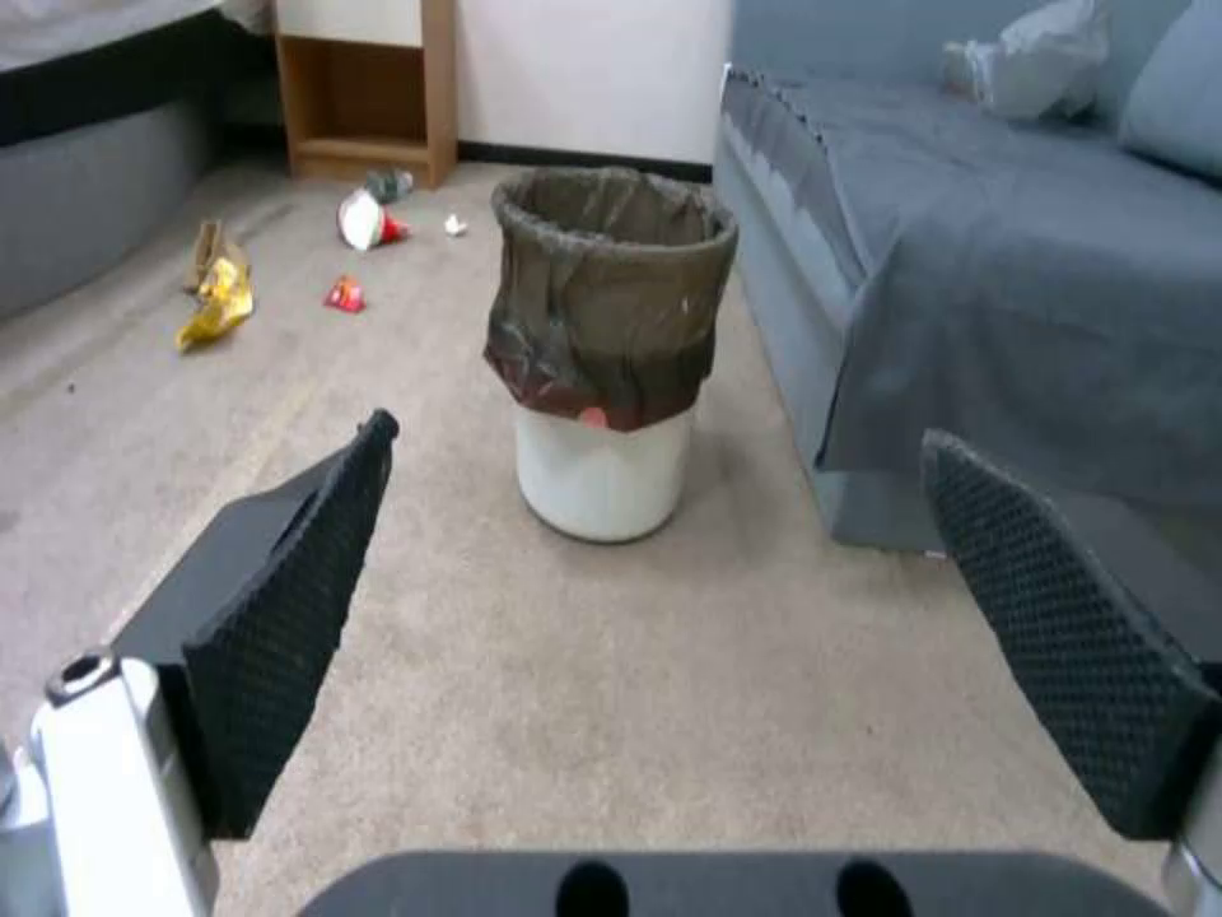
Teleop here, how wide is the trash can so I can set the jaws? No need to be exact.
about 23 cm
What's farther from the viewpoint: the yellow wrapper located at (227, 301) or the wooden nightstand?
the wooden nightstand
Farther one, the red-and-white paper cone located at (367, 227) or the small red packet located at (345, 297)?
the red-and-white paper cone
